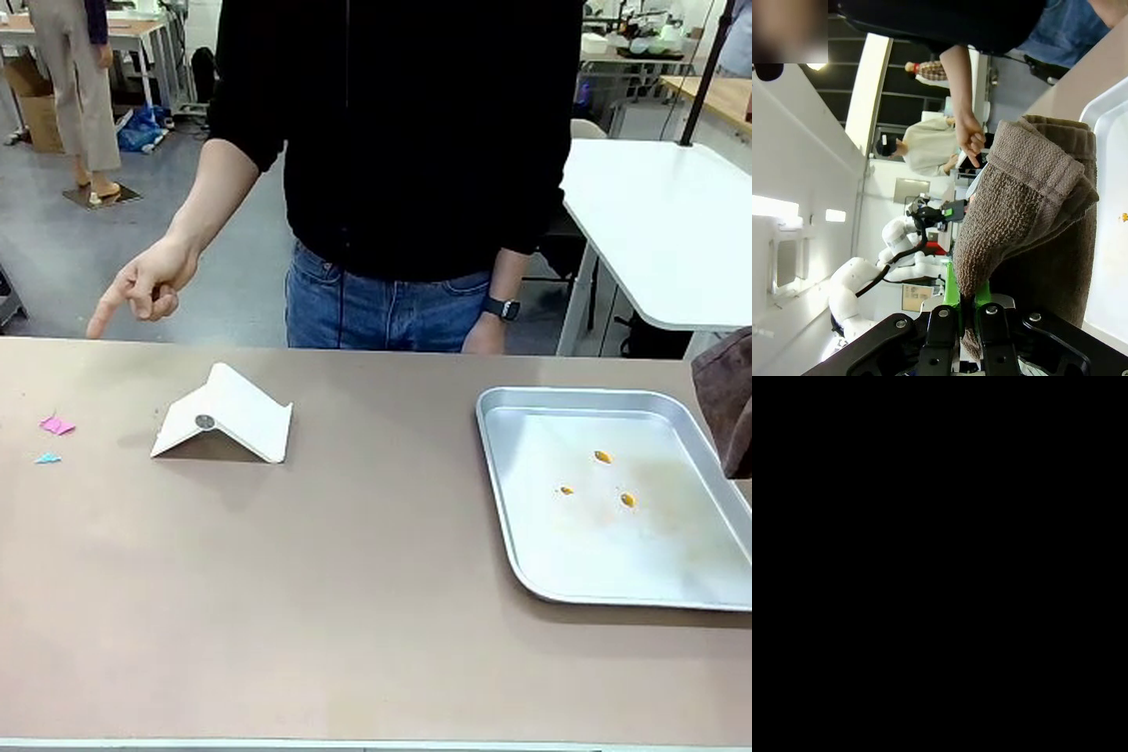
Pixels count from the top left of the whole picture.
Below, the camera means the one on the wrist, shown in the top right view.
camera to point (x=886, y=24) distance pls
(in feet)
1.9 feet
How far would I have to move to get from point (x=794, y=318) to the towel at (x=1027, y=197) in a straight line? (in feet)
11.7 feet
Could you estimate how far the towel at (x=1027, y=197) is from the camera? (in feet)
0.4 feet
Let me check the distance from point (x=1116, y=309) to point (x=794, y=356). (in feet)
11.7 feet
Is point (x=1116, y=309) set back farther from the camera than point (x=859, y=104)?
no
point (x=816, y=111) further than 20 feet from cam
no
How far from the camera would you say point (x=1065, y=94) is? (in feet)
1.8 feet
